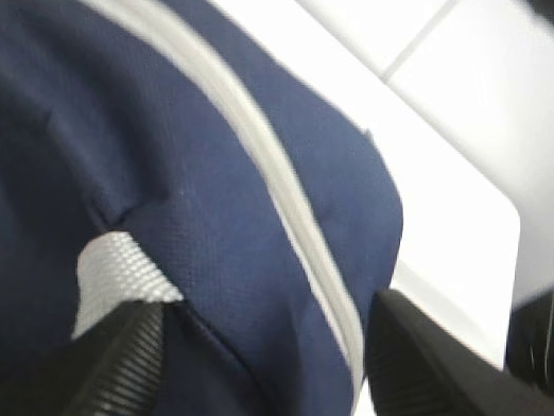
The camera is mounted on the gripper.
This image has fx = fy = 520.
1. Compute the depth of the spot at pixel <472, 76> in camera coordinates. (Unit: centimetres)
70.4 cm.
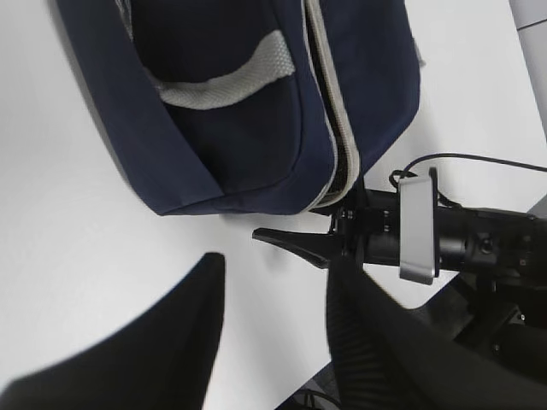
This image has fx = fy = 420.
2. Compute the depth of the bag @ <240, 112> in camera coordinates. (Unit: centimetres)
20.5 cm.
